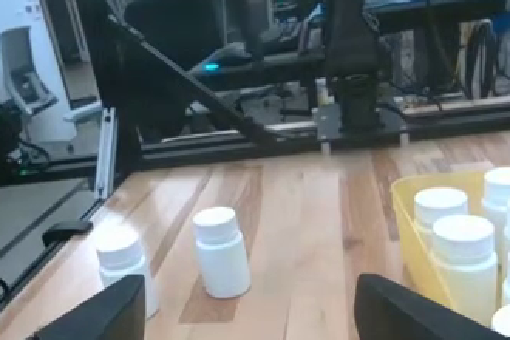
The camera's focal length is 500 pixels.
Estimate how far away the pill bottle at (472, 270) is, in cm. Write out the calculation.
Actual size ≈ 3.4 cm
Endpoints: (438, 270), (496, 270)
Size in the image = 496 - 438 = 58 px
Distance = focal length × actual size / size in the image = 500 × 3.4 / 58 = 29.3 cm
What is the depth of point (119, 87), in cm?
77.0
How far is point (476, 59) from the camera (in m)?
1.521
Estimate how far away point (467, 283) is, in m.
0.312
